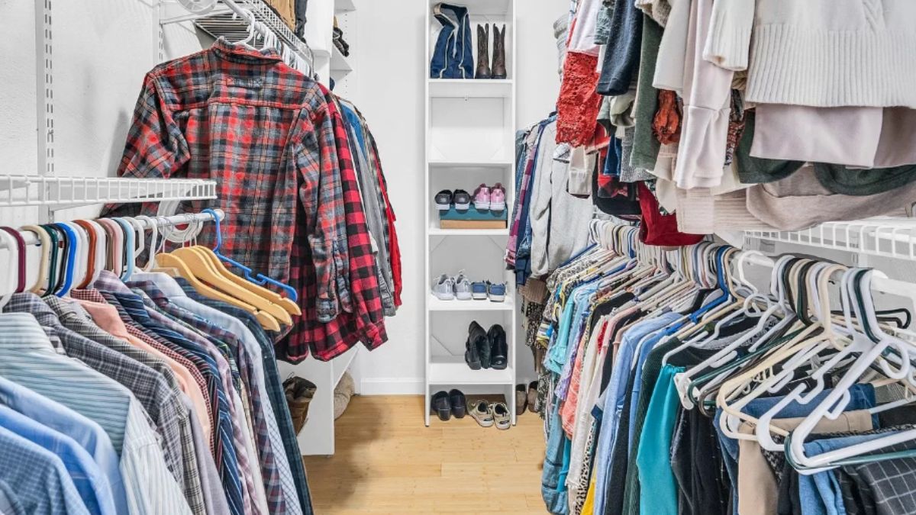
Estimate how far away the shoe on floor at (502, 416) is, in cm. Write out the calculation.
Edge pixels: (498, 402), (503, 429)
True size: about 13.7 cm
Apparent size = sqrt((503 - 498)^2 + (429 - 402)^2) = 27 px
Focal length: about 610 px
Distance = focal length * true size / apparent size = 610 * 13.7 / 27 = 309.5 cm
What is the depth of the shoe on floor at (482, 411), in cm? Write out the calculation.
Edge pixels: (481, 399), (481, 427)
True size: about 13.6 cm
Apparent size = 427 - 399 = 28 px
Distance = focal length * true size / apparent size = 610 * 13.6 / 28 = 296.3 cm
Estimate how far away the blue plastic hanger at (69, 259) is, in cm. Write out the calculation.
Edge pixels: (63, 222), (64, 294)
True size: about 9.3 cm
Apparent size = sqrt((64 - 63)^2 + (294 - 222)^2) = 72 px
Distance = focal length * true size / apparent size = 610 * 9.3 / 72 = 78.8 cm
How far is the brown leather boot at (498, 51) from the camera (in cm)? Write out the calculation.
Edge pixels: (496, 24), (495, 78)
True size: about 26.6 cm
Apparent size = sqrt((496 - 495)^2 + (78 - 24)^2) = 54 px
Distance = focal length * true size / apparent size = 610 * 26.6 / 54 = 300.5 cm
